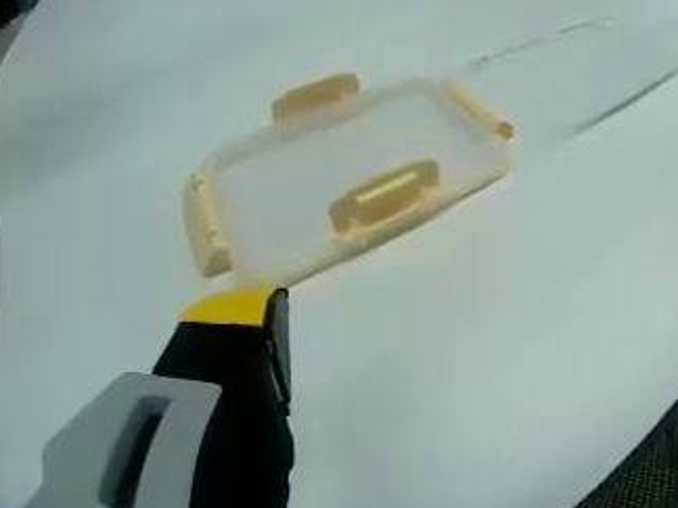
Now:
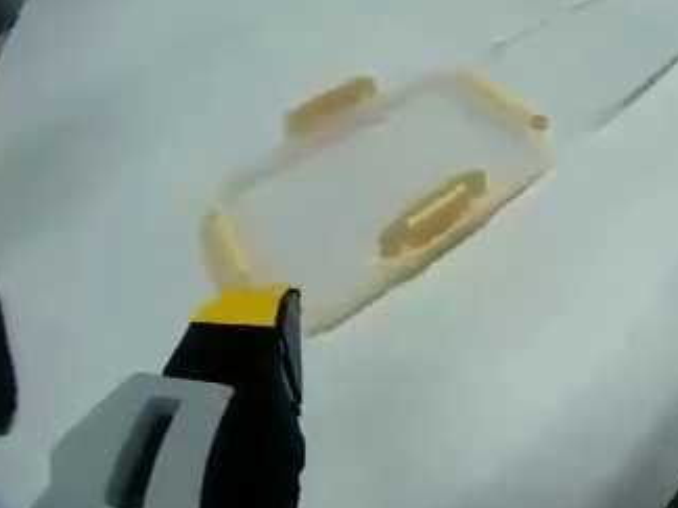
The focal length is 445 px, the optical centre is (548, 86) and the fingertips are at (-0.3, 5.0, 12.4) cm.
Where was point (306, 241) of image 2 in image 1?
[274, 214]
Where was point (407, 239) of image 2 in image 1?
[356, 215]
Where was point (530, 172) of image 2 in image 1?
[489, 173]
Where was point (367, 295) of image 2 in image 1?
[318, 265]
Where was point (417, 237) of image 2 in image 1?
[366, 214]
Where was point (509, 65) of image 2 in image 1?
[488, 78]
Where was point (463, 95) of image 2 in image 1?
[439, 100]
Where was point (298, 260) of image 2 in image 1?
[265, 229]
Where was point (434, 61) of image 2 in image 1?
[420, 68]
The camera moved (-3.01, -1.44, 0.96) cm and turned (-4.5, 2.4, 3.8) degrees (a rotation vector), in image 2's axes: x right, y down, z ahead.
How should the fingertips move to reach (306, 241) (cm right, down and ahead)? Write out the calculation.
Same point in image 1: (274, 214)
Lens distortion: too large to triangulate
Depth by eye ≈ 18.3 cm
Right of the camera ≈ -11.8 cm
Down from the camera ≈ 7.5 cm
From the fingertips = (right, down, depth) − fingertips = (-11.8, 7.5, 18.3) − (-0.3, 5.0, 12.4) = (-11.5, 2.5, 5.9) cm
Between the fingers? no
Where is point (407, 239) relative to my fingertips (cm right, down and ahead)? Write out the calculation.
Same point in image 1: (356, 215)
Lens distortion: too large to triangulate
Depth by eye ≈ 17.6 cm
Right of the camera ≈ -6.1 cm
Down from the camera ≈ 6.5 cm
From the fingertips = (right, down, depth) − fingertips = (-6.1, 6.5, 17.6) − (-0.3, 5.0, 12.4) = (-5.8, 1.5, 5.2) cm
Between the fingers? no
